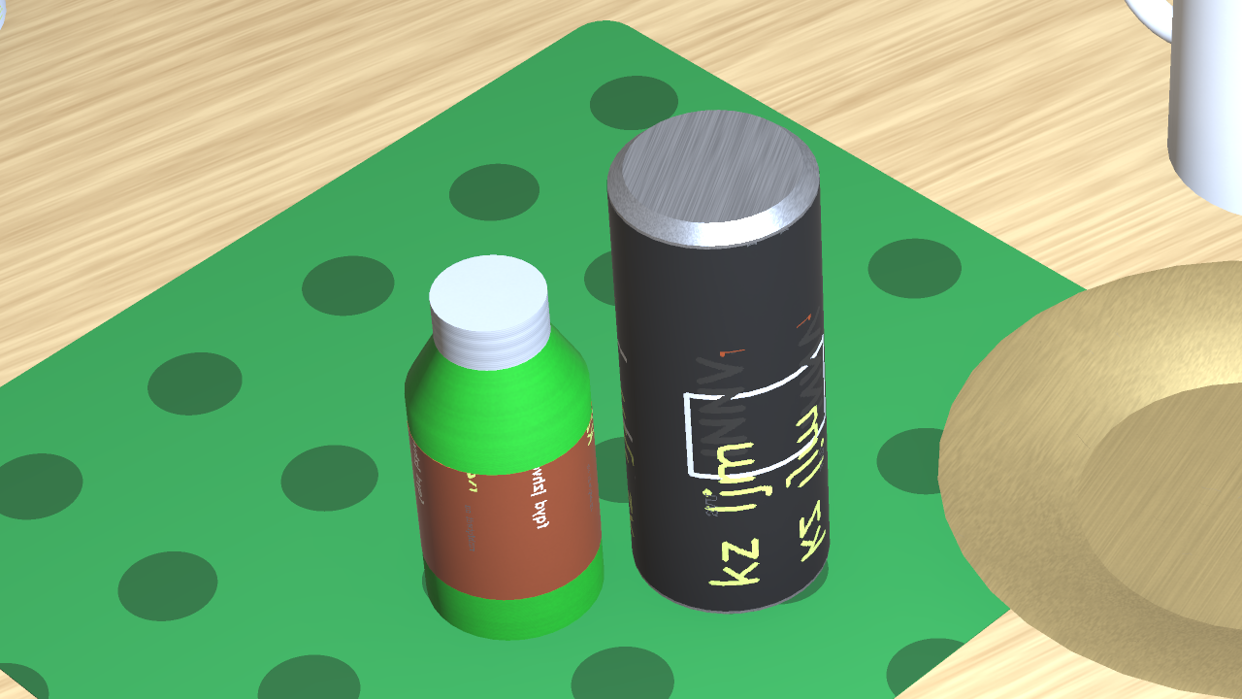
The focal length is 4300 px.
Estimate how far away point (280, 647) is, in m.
1.14
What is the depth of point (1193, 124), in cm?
124.6
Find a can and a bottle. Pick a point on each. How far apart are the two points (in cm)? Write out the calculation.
Can: pixel (722, 358), depth ≈ 107.4 cm
Bottle: pixel (504, 456), depth ≈ 109.2 cm
Difference in the image plane ≈ 6.0 cm
Depth difference = 109.2 − 107.4 = 1.8 cm
Straight-line distance = √(difference in the image plane² + depth difference²) = √(6.0² + 1.8²) = 6.3 cm
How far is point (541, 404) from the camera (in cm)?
109.0
